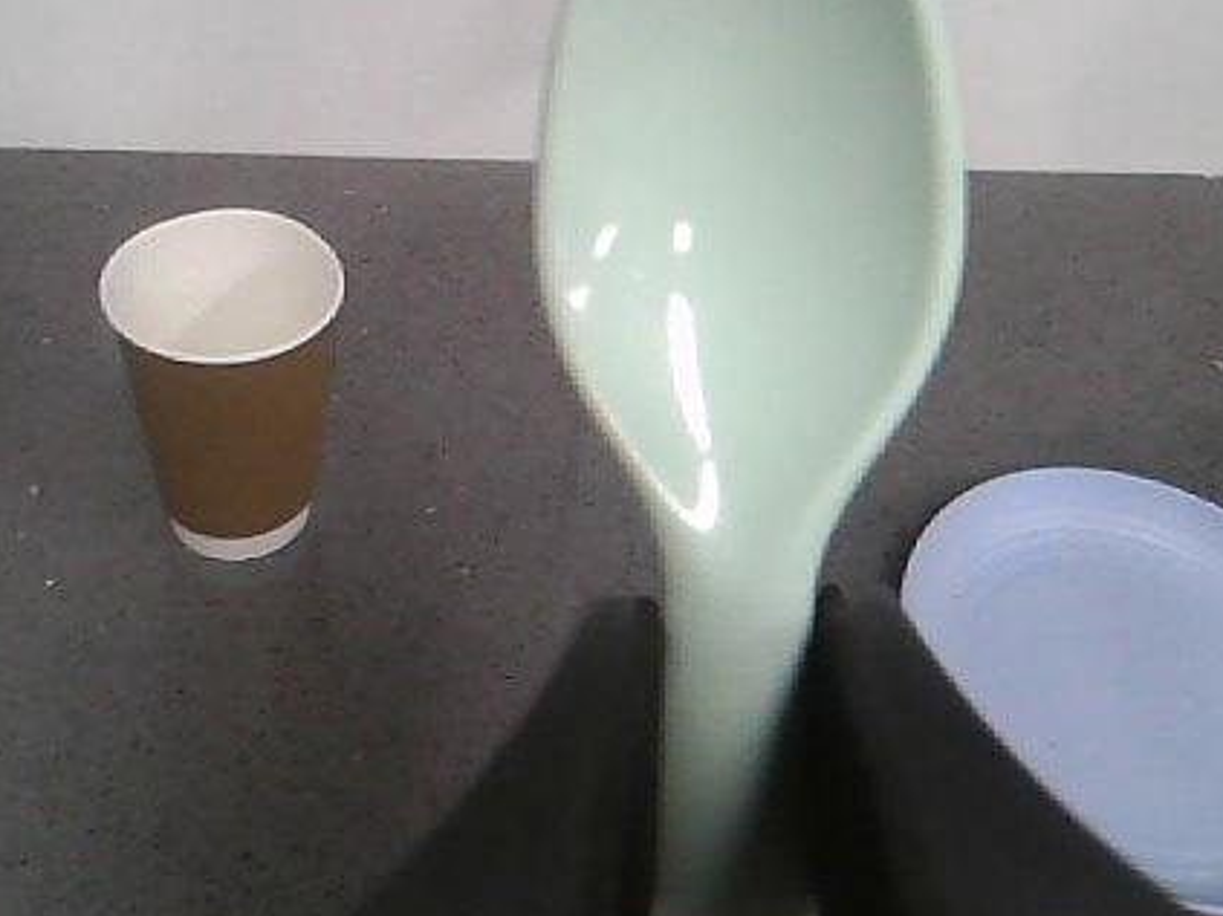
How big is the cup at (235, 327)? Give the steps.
True size ≈ 14.4 cm
Endpoints: (199, 212), (299, 532)
Apparent size = √((299 - 199)² + (532 - 212)²) = 335 px
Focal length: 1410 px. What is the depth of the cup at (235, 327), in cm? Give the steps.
Depth = focal length × true size / apparent size = 1410 × 14.4 / 335 = 60.6 cm
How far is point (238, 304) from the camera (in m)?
0.59
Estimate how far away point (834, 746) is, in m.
0.10
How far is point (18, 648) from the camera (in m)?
0.56
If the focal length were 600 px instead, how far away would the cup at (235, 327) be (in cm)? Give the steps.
Depth = focal length × true size / apparent size = 600 × 14.4 / 335 = 25.8 cm
